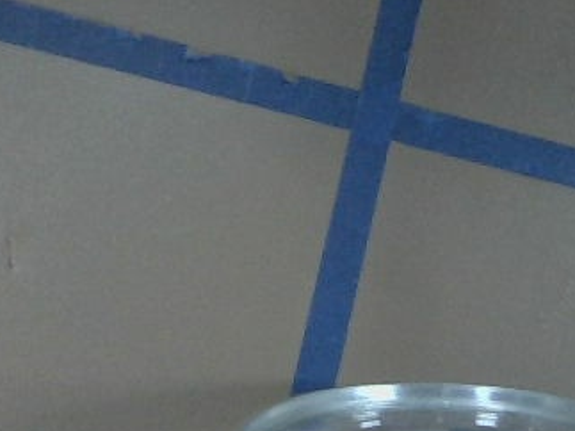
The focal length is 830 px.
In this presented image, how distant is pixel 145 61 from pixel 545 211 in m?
0.102

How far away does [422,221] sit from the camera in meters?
0.197

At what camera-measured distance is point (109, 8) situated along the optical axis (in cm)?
19.6

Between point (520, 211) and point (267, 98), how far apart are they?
0.067 meters

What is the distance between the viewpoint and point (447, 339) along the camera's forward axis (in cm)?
19.7

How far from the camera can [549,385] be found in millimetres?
198

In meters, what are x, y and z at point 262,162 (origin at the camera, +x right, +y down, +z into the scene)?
(-0.006, -0.012, 0.196)

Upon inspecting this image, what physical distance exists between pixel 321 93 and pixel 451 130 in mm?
33

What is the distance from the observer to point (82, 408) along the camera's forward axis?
19.4cm

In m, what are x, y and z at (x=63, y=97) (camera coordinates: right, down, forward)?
(-0.051, -0.027, 0.195)

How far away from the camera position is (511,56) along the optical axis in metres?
0.198

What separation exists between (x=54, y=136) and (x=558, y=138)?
119 millimetres

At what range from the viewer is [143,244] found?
0.195m

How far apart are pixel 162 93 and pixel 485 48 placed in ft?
0.255

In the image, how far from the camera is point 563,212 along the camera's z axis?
0.198 m

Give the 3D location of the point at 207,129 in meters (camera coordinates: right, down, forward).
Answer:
(-0.018, -0.020, 0.196)

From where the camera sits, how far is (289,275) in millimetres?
196

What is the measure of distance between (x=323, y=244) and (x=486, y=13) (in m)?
0.070
